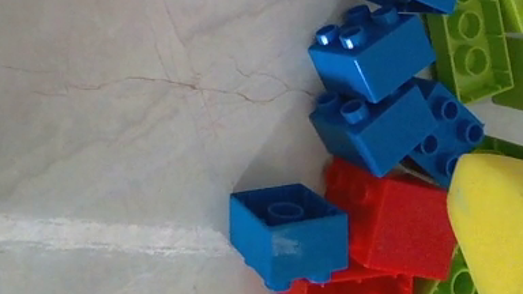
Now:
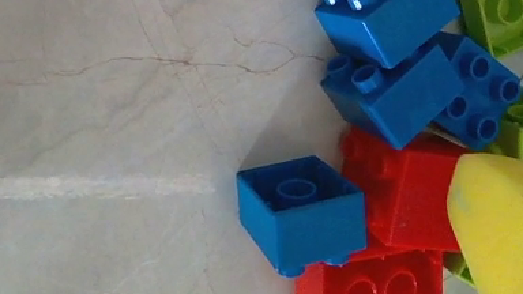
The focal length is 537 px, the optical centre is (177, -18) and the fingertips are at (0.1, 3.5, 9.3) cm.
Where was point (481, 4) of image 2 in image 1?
[451, 56]
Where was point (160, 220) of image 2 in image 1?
[157, 234]
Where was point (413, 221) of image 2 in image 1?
[389, 245]
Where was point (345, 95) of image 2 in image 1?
[332, 127]
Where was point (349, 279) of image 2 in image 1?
out of view
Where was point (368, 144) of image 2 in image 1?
[351, 173]
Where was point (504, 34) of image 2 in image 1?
[470, 84]
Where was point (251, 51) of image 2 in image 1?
[250, 81]
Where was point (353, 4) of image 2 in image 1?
[345, 44]
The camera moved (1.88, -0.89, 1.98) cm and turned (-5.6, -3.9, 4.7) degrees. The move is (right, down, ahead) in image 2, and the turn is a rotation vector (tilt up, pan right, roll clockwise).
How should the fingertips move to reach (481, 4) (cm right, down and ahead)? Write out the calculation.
In image 1: (451, 56)
Lens distortion: small
With the camera's turn undone = (451, 56) rotated by (5.6, 3.9, -4.7) degrees = (500, -20)
Parallax in y = -20 - 4 = -24 px
Pixels from centre = -20 - (-18) = -2 px
Depth = (focal length × move down - pixels from centre × move ahead) / parallax = (537 × (-0.89) - (-2) × 1.98) / (-24) = (-477.93 - (-3.96)) / (-24) = -473.97 / (-24) = 19.7 cm
Right of the camera = (x - centre x) × depth / focal length = (481 - 177) × 19.7 / 537 = 11.2 cm
Down from the camera = (y - centre y) × depth / focal length = (4 - (-18)) × 19.7 / 537 = 0.8 cm
From the fingertips = (right, down, depth) - fingertips = (11.2, 0.8, 19.7) - (0.1, 3.5, 9.3) = (11.1, -2.7, 10.4) cm
Between the fingers? no
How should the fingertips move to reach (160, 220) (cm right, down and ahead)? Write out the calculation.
In image 1: (157, 234)
Lens distortion: small
With the camera's turn undone = (157, 234) rotated by (5.6, 3.9, -4.7) degrees = (211, 172)
Parallax in x = 211 - 160 = 51 px
Pixels from centre = 211 - 177 = 34 px
Depth = (focal length × move right - pixels from centre × move ahead) / parallax = (537 × 1.88 - 34 × 1.98) / 51 = (1009.56 - 67.32) / 51 = 942.24 / 51 = 18.5 cm
Right of the camera = (x - centre x) × depth / focal length = (160 - 177) × 18.5 / 537 = -0.6 cm
Down from the camera = (y - centre y) × depth / focal length = (220 - (-18)) × 18.5 / 537 = 8.2 cm
From the fingertips = (right, down, depth) - fingertips = (-0.6, 8.2, 18.5) - (0.1, 3.5, 9.3) = (-0.7, 4.7, 9.2) cm
Between the fingers? no
